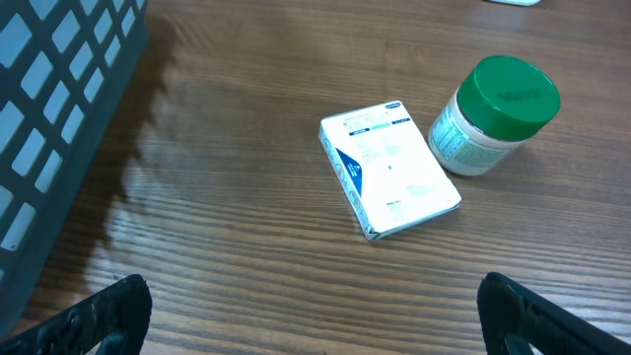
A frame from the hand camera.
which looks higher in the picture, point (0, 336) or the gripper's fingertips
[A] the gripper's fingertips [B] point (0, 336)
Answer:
A
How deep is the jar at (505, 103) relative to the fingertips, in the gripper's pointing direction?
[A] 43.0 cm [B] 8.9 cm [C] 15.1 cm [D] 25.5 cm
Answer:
C
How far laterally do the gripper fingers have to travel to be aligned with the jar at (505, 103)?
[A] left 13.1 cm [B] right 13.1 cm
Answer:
B
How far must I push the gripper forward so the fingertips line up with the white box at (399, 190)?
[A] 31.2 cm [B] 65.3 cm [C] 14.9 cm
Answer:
C
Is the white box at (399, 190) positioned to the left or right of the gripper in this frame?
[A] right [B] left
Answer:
A
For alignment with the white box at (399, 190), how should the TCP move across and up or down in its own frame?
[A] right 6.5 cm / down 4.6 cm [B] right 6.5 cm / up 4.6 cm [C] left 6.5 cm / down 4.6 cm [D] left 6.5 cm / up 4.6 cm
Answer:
A
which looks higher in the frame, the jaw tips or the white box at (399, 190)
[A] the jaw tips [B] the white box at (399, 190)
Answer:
B
